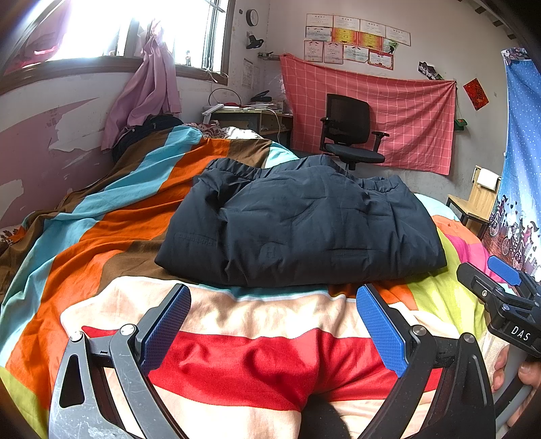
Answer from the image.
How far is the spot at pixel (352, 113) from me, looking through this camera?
~157.0 cm
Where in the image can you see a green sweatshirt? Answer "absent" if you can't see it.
absent
